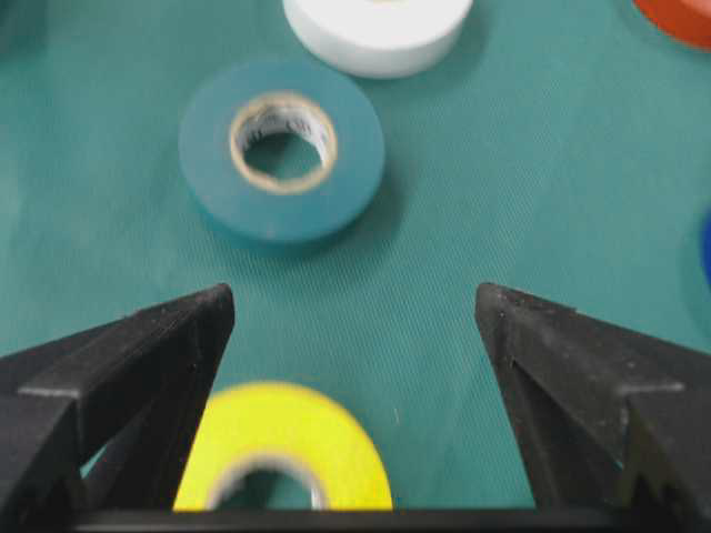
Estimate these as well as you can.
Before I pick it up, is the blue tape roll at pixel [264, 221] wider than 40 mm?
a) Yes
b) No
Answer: a
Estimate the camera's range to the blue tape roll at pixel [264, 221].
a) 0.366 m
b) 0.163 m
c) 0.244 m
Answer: c
